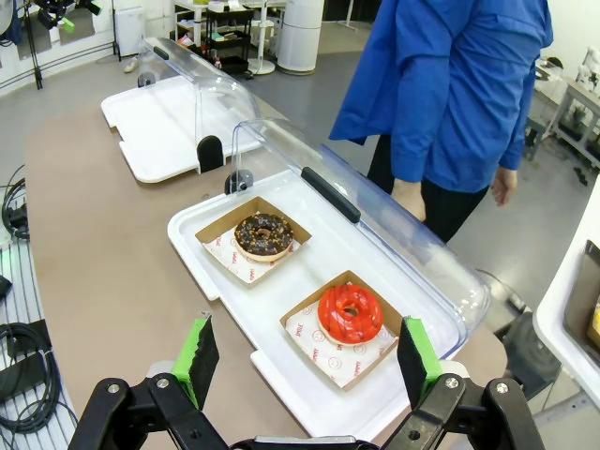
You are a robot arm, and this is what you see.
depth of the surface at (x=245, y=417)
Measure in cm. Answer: about 37.8 centimetres
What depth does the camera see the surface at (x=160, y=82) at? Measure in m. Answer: about 0.889 metres
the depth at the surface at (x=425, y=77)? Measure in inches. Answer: about 20.2 inches
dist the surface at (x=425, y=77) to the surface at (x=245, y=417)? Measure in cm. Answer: about 58.9 centimetres
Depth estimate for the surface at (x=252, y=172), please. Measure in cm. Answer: about 60.7 centimetres
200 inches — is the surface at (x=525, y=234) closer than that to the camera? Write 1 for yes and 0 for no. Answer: 1
